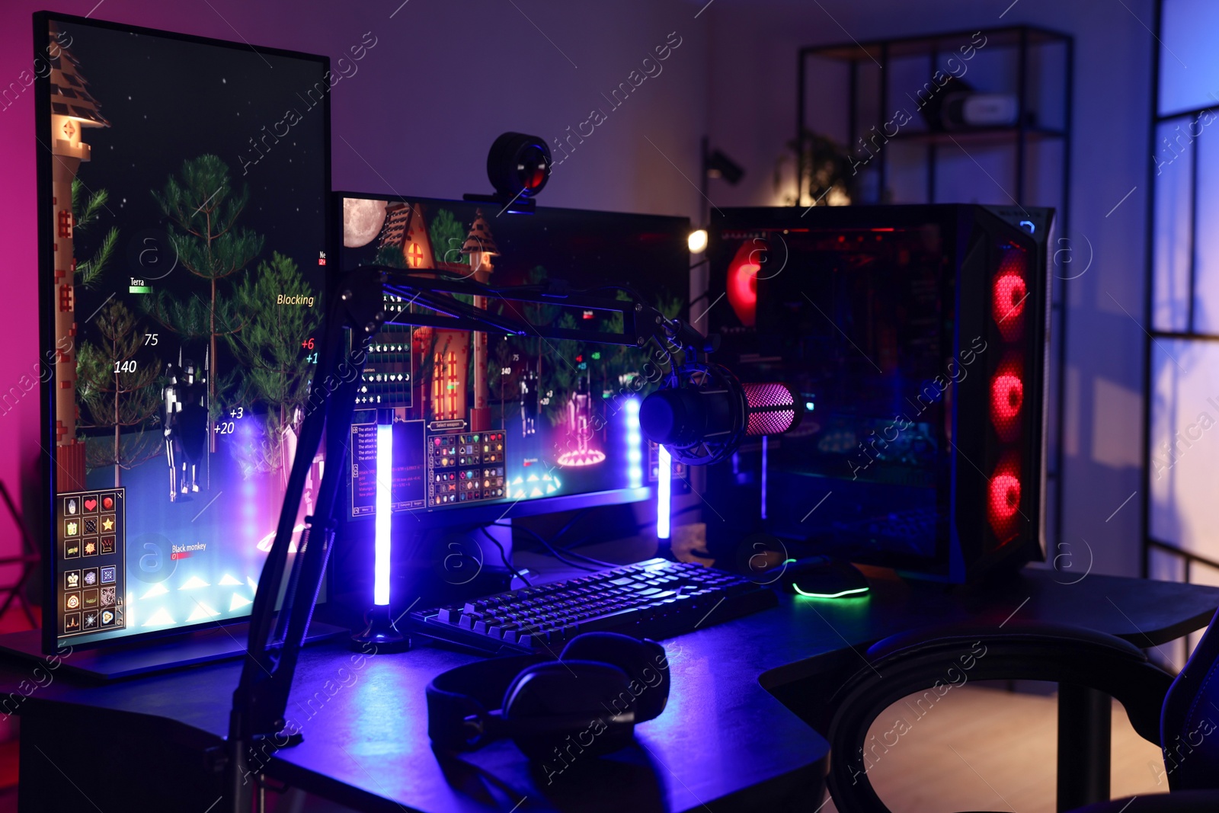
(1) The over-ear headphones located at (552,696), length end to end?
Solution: 20 cm
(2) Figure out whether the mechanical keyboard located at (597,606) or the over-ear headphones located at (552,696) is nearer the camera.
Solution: The over-ear headphones
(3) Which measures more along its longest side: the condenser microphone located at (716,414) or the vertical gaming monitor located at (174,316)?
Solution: The vertical gaming monitor
